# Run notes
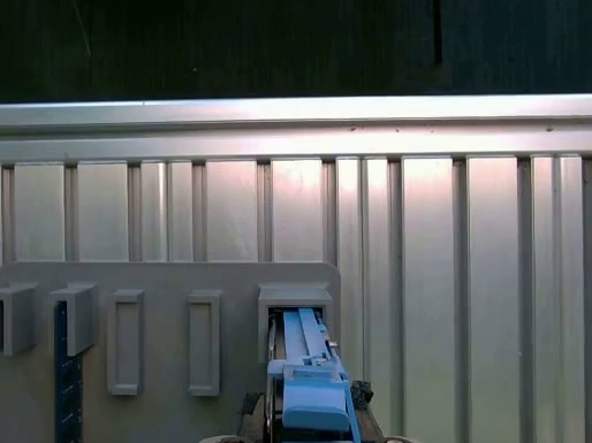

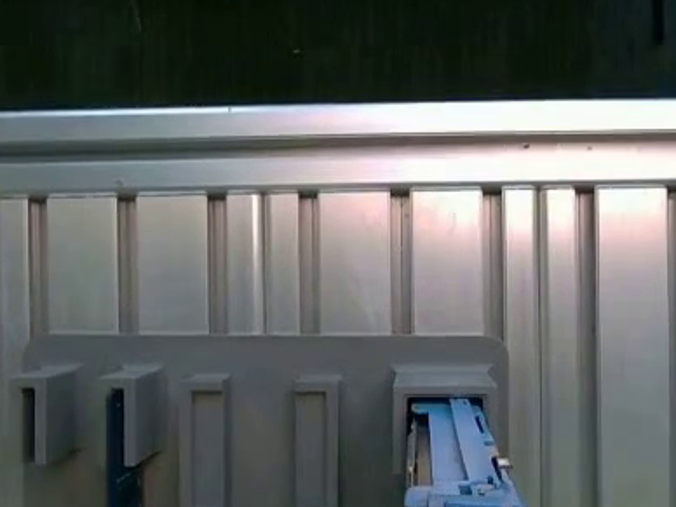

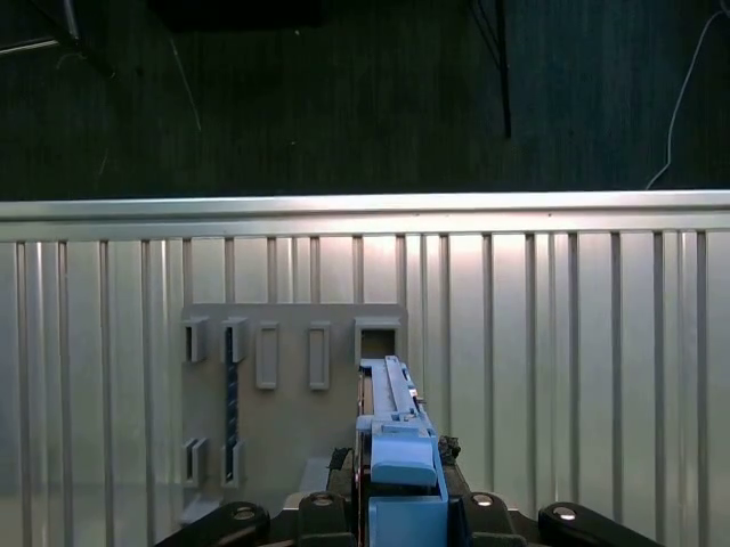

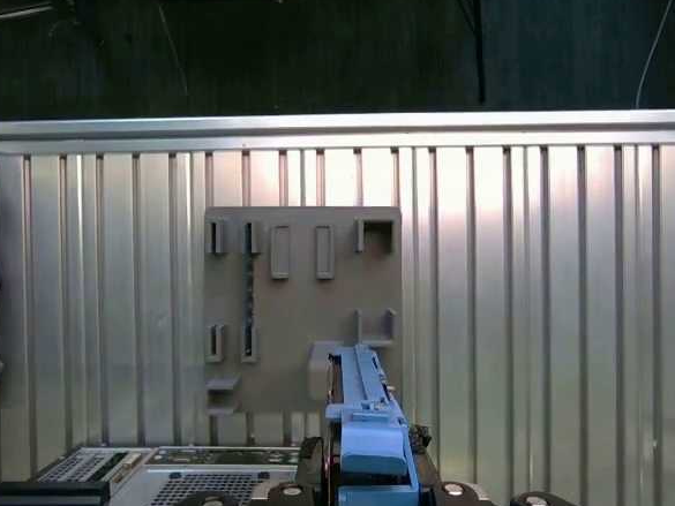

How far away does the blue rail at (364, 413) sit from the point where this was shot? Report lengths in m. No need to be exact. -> 0.15
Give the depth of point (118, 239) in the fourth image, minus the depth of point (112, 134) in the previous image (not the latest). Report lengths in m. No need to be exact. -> -0.76
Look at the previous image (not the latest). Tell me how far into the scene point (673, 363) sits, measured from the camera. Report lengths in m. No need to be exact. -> 0.41
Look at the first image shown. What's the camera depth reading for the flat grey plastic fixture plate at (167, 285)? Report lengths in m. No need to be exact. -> 0.27
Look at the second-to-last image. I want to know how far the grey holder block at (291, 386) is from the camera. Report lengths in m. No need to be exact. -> 0.41
